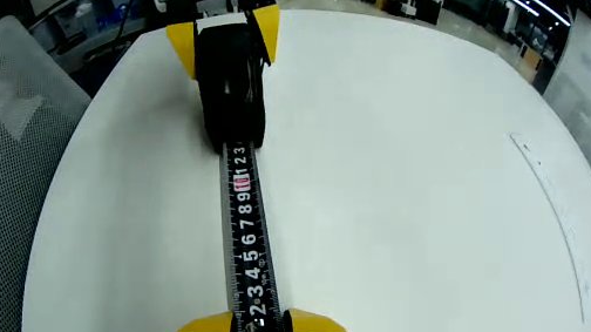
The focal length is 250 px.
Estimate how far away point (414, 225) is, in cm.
15.2
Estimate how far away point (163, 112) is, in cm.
23.2
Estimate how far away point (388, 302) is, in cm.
12.5
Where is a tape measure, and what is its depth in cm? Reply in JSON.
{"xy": [252, 286], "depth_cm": 12.0}
